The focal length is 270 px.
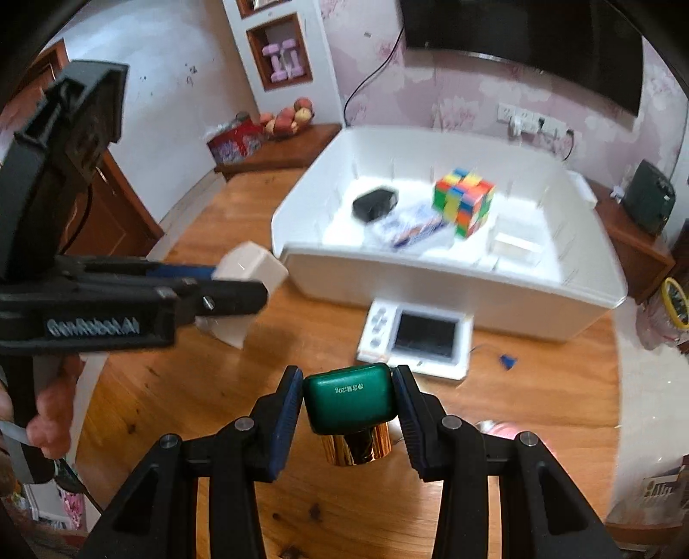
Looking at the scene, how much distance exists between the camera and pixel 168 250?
4.950 ft

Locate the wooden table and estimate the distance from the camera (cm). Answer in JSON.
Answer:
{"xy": [172, 387], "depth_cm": 23.3}

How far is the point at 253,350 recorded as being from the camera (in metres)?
0.244

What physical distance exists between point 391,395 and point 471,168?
1.085 feet

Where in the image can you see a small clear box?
[514, 247]

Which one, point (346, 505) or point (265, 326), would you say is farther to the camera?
point (265, 326)

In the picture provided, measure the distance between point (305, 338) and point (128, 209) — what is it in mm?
2040

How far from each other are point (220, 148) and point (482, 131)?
1.126 meters

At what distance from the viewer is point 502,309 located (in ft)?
0.588

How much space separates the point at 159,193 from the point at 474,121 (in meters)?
2.090

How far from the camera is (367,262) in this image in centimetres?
18.1

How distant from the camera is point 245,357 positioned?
242mm

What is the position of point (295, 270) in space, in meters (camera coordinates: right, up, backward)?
(-0.044, 0.028, -0.218)

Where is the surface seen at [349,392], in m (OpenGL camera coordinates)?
(0.000, -0.034, -0.097)

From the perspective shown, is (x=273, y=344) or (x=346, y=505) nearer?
(x=346, y=505)

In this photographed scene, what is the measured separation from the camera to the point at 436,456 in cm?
6.3

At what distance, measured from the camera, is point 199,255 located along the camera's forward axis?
0.343 metres

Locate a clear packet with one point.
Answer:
[413,230]

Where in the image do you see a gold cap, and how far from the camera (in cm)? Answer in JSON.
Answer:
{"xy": [355, 446], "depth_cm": 9.5}

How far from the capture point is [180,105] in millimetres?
1297

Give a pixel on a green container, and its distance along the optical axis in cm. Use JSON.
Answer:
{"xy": [349, 402], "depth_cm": 9.6}

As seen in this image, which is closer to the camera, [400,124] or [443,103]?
[443,103]
